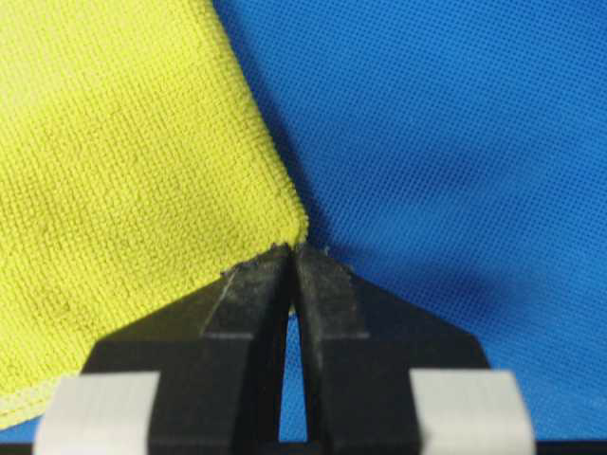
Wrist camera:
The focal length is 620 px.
Relative to the camera, the towel seen at (115, 142) sits at a depth of 17 centimetres.
Relative to the camera, pixel (413, 264) sits at a depth of 17 centimetres.
Relative to the camera, pixel (52, 258) sits at a depth of 17 centimetres.
